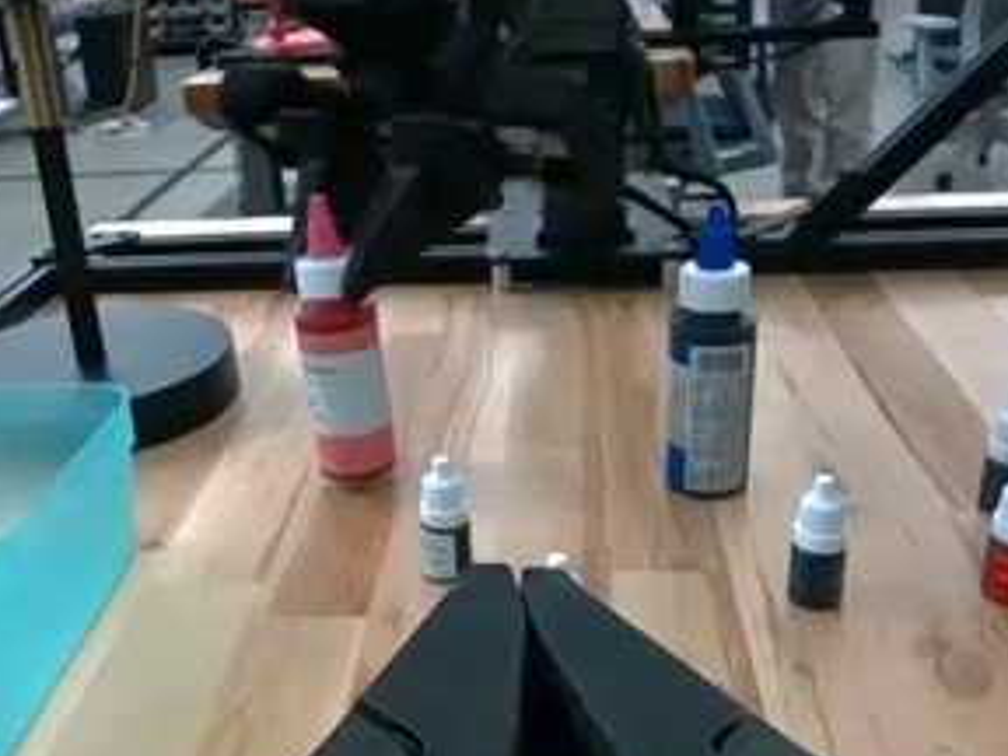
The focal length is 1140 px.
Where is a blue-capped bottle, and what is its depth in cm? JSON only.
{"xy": [712, 327], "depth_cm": 44.3}
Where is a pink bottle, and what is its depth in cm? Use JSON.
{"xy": [337, 327], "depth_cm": 47.3}
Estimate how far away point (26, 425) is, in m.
0.46
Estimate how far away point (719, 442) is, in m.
0.46
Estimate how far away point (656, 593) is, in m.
0.41
